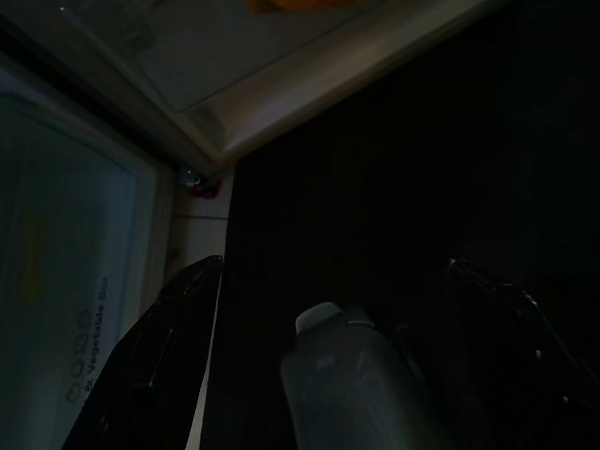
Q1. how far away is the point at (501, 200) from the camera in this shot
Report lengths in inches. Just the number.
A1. 12.3

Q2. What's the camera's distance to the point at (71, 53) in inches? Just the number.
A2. 8.8

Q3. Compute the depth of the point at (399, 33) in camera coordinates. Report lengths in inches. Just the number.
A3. 13.5

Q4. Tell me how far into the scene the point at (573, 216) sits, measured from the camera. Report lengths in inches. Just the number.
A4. 11.9

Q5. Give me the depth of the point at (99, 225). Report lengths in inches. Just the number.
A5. 11.6

